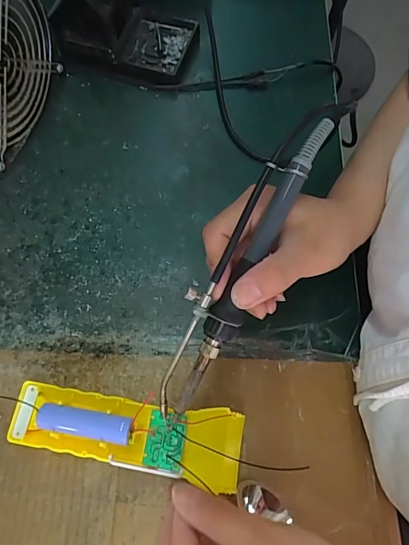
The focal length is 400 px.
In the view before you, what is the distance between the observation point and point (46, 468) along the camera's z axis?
0.28m

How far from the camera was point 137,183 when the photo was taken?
0.35 meters

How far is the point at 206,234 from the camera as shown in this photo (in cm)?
24.5

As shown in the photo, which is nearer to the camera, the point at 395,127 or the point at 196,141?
the point at 395,127

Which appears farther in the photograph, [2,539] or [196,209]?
[196,209]

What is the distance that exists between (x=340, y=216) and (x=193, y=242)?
0.416 feet

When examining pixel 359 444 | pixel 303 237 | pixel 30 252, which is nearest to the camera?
pixel 303 237

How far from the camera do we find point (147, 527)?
10.60 inches

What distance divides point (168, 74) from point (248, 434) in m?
0.32

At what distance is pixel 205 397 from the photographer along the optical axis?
0.989 feet

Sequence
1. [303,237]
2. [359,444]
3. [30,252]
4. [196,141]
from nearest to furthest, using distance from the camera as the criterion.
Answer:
[303,237] → [359,444] → [30,252] → [196,141]

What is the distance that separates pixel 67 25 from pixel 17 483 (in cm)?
37.2

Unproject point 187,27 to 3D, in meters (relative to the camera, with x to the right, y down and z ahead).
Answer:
(-0.016, -0.232, 0.373)

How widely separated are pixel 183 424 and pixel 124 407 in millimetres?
44

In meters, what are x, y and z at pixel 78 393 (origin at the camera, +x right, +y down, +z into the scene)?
(-0.090, 0.087, 0.280)

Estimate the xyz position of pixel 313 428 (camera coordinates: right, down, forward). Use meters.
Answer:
(0.079, 0.114, 0.293)

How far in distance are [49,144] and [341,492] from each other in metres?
0.37

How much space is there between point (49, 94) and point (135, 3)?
4.48 inches

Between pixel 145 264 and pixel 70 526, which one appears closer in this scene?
pixel 70 526

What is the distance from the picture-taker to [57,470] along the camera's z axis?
0.28 meters

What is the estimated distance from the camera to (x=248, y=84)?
0.38m

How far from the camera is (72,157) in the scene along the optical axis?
357 mm

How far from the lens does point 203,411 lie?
0.888 ft
